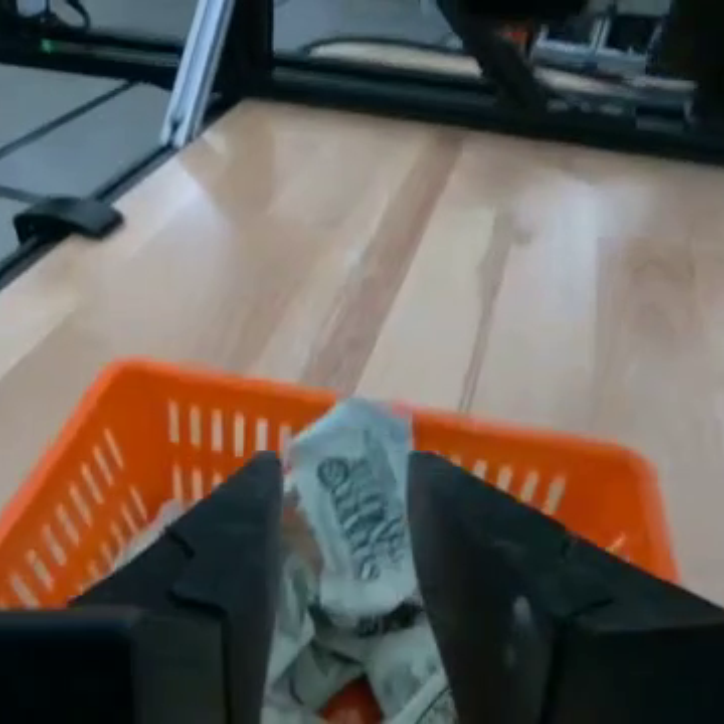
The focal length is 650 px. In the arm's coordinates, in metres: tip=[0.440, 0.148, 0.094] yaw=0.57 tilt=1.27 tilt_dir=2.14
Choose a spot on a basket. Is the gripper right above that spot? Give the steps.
Basket: pixel (169, 423)
Where the gripper would land: (322, 716)
Gap right in the picture: about -0.044 m
Gap up in the picture: about 0.074 m
Picture right, in the arm's axes = (cos(yaw), sin(yaw)) = (cos(0.57), sin(0.57)) = (0.842, 0.540)
Picture up, in the arm's axes = (-sin(yaw), cos(yaw)) = (-0.540, 0.842)
Move = gap right * picture right + gap up * picture up = -0.044 * (0.842, 0.540) + 0.074 * (-0.540, 0.842) = (-0.077, 0.039) m
Goal = tip + move = (0.440, 0.148) + (-0.077, 0.039) = (0.363, 0.187) m
Distance to move = sqrt((-0.077)^2 + 0.039^2) = 0.086 m
Lined up (within 0.02 m)? 0.086 >= 0.02, so no
